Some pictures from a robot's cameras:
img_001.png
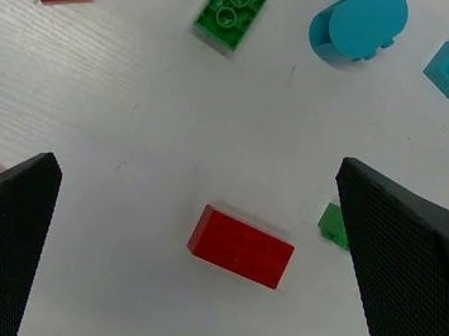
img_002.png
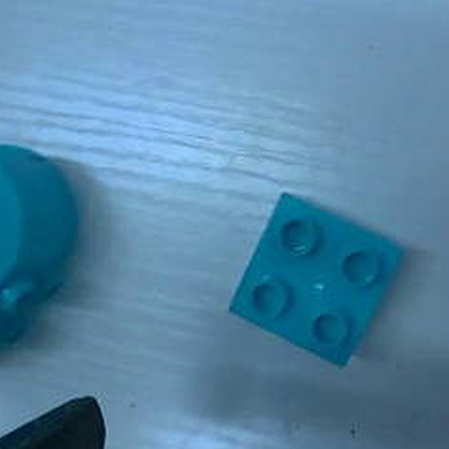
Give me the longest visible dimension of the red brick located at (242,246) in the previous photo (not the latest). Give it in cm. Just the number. 6.6
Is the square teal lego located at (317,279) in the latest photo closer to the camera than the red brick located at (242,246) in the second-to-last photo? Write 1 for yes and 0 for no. 1
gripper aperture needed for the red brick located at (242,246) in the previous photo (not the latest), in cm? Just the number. 3.1
